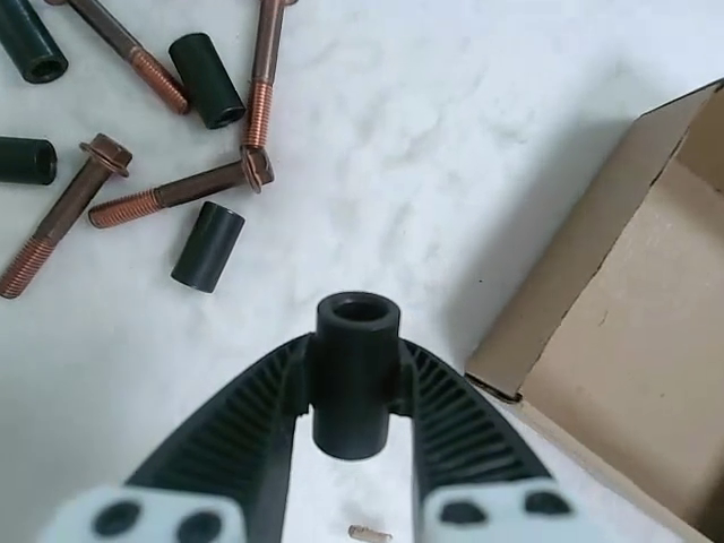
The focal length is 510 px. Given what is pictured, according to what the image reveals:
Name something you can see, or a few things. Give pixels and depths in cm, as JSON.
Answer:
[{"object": "black cylindrical sleeve", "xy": [356, 390], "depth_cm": 11.7}]

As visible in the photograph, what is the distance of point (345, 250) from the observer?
221 millimetres

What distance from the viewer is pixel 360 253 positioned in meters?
0.221

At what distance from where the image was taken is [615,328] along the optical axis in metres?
0.233

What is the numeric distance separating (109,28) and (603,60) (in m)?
0.213

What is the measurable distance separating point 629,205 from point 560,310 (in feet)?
0.156

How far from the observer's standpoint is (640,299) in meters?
0.235

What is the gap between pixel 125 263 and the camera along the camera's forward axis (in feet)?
0.690

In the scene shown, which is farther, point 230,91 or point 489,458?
point 230,91

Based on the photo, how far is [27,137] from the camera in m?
0.207

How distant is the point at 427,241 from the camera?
0.225 metres

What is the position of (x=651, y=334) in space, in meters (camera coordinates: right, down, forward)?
(0.128, 0.029, 0.235)

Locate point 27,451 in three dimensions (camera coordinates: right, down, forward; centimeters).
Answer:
(-13.8, 7.2, 20.4)

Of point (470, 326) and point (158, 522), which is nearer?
point (158, 522)

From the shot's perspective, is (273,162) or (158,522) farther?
(273,162)

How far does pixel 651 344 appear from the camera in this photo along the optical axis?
23.5 centimetres

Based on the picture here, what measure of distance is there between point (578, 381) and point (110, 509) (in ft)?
0.672

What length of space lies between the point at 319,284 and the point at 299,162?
53 millimetres
